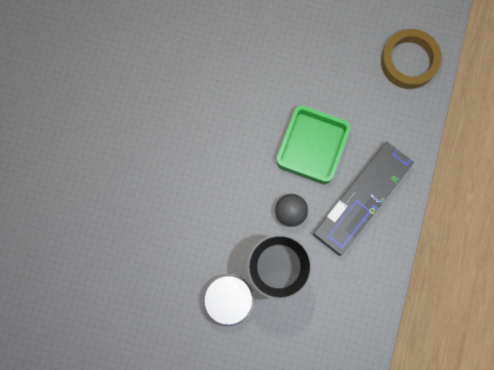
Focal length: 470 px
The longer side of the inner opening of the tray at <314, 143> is 4 inches.
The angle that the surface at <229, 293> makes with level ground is 0 deg.
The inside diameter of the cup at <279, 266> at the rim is 3 inches.
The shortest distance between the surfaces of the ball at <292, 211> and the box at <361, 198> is 1 inch.
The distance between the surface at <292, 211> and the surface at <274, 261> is 4 inches.
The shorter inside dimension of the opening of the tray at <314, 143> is 4 inches.
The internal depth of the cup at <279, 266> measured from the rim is 5 inches.
